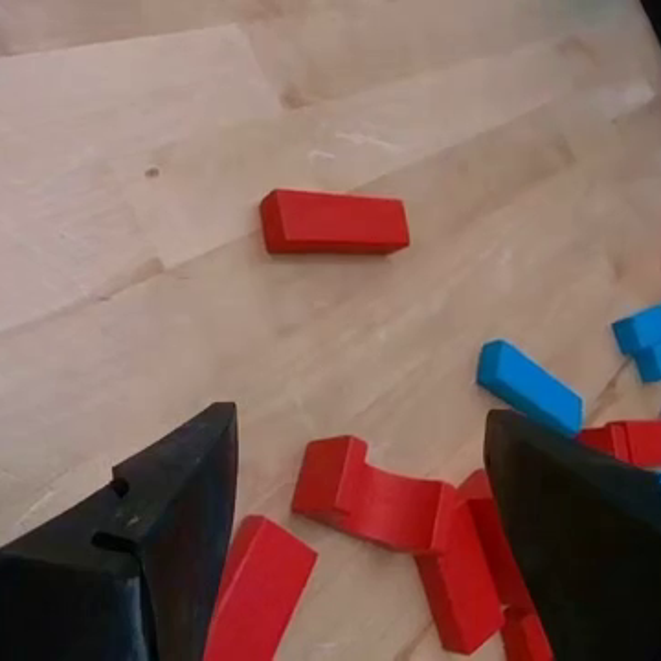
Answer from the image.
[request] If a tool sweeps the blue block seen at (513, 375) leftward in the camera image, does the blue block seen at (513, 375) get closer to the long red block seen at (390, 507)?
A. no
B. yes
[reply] B
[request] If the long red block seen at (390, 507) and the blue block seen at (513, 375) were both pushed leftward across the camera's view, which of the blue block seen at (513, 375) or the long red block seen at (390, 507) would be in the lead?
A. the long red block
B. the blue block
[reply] A
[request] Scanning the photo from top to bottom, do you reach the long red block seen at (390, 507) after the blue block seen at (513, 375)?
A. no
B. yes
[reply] B
